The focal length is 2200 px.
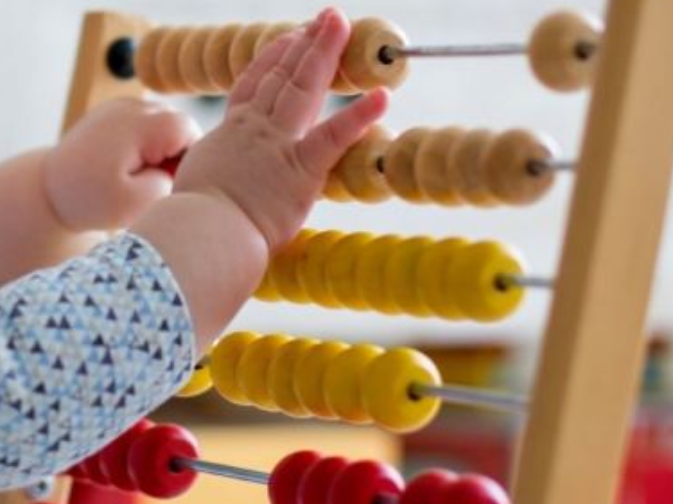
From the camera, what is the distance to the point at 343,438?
155 cm

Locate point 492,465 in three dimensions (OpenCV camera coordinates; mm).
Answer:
(120, 166, 1747)

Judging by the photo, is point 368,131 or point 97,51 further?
point 97,51

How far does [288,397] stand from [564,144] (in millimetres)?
856

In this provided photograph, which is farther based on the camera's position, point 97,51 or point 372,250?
point 97,51

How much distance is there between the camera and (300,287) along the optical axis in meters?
0.80

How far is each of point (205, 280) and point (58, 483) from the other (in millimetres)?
229

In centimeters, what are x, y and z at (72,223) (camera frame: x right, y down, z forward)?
(-10, -1, 85)

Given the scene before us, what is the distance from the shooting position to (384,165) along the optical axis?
2.43ft

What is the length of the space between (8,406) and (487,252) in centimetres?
17

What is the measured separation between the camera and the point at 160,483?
0.84 metres

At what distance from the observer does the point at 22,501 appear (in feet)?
2.91

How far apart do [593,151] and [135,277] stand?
0.48 feet

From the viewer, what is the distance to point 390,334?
1.66 m

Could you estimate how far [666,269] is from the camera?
1686mm

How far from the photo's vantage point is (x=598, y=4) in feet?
5.37

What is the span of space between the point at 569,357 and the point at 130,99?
259 millimetres

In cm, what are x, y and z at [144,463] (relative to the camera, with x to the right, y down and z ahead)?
(-7, 8, 85)

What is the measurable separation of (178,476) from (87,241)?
101mm

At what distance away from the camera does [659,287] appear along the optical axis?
65.5 inches
